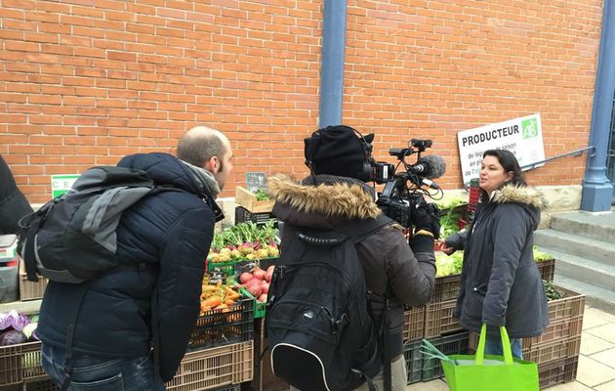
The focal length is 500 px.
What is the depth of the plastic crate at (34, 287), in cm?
397.5
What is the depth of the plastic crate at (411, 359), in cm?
421.9
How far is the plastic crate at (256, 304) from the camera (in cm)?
355.9
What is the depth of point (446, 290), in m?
4.246
